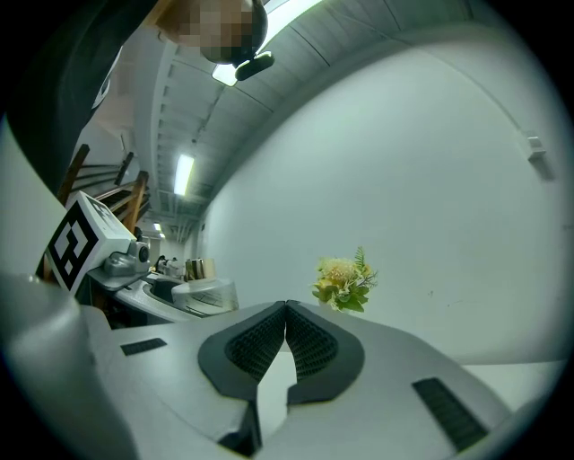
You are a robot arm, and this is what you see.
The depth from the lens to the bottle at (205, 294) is 9.7 cm.
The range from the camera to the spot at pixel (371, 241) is 41.2 cm.
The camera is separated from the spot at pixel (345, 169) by 51.8 cm.
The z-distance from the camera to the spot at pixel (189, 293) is 9.3 cm.
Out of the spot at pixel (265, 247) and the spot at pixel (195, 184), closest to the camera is the spot at pixel (265, 247).
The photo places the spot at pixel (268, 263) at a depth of 78.9 cm.
